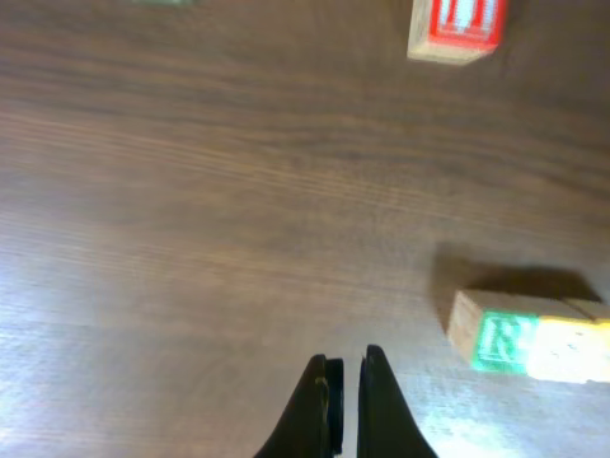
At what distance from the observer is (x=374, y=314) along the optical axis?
216mm

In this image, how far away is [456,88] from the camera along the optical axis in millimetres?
195

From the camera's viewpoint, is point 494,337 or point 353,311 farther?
point 353,311

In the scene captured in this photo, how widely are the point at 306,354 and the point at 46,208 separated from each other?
14.4 centimetres

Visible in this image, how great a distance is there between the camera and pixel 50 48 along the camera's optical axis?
186 mm

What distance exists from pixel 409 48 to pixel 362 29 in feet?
0.077

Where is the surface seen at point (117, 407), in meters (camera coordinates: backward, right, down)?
(-0.222, -0.097, 0.093)

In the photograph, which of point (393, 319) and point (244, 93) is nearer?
point (244, 93)

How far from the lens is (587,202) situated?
0.681 ft

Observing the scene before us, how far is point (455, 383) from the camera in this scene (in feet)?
0.742

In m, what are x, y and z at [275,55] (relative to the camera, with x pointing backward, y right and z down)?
(-0.190, -0.013, -0.079)

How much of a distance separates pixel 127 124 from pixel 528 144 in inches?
7.62

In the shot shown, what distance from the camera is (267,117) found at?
0.639 ft

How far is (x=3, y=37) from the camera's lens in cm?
18.5

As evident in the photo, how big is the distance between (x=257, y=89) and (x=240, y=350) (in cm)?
13.0

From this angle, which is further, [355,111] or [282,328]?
[282,328]

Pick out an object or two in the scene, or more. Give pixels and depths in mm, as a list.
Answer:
- yellow cubes (596, 353): 192 mm
- red cube (456, 29): 161 mm

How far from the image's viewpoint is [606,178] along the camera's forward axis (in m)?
0.205
